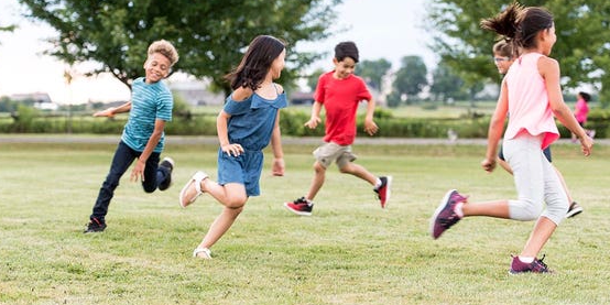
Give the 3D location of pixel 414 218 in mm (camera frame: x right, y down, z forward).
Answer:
(1159, 699, 9967)

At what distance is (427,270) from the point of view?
644cm

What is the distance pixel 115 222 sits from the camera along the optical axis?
9262 mm

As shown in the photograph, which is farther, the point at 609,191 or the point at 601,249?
the point at 609,191

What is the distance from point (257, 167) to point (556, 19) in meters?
23.3

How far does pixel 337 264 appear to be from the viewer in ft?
22.0

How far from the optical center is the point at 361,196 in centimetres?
1289

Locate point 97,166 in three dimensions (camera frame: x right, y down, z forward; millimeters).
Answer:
(-4651, 320, 21217)

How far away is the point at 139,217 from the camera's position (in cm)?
985

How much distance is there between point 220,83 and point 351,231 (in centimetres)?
2337

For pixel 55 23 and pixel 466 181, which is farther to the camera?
pixel 55 23

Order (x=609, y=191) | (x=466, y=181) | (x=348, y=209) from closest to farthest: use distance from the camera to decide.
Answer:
(x=348, y=209)
(x=609, y=191)
(x=466, y=181)

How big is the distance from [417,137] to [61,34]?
17.1 metres

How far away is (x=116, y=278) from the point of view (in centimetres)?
608

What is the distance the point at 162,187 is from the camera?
9.27 meters

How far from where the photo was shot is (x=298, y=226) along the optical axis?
30.2ft

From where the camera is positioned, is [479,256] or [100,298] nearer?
[100,298]

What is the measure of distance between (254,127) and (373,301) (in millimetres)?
2133

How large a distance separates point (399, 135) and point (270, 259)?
32.9 metres

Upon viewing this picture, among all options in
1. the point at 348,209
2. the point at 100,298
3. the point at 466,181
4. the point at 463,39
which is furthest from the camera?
the point at 463,39

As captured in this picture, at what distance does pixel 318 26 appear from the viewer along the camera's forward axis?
32429 millimetres

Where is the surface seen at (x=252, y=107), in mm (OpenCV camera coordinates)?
(-386, -333, 6969)

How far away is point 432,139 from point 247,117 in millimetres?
30165
